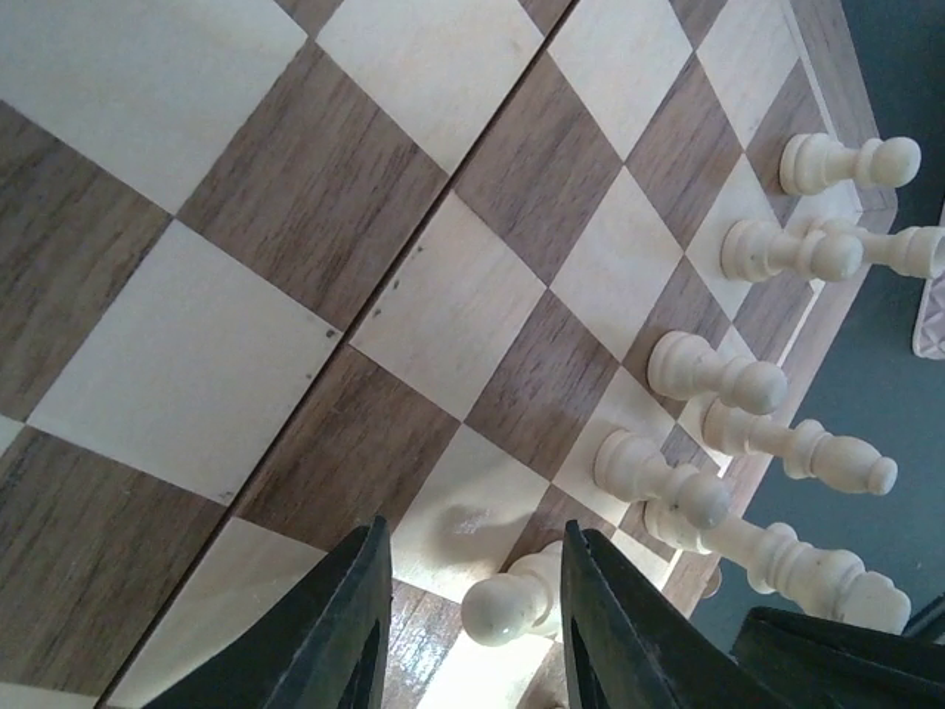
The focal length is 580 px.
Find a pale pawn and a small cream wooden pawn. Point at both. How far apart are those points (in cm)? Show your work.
Pale pawn: pixel (631, 468), depth: about 12.5 cm
Small cream wooden pawn: pixel (684, 368), depth: about 12.9 cm
Offset in the image plane: about 2.5 cm
Depth offset = 12.9 - 12.5 = 0.4 cm
Distance = sqrt(offset in the image plane^2 + depth offset^2) = sqrt(2.5^2 + 0.4^2) = 2.5 cm
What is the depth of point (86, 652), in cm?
7.8
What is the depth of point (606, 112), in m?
0.111
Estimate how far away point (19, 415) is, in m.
0.069
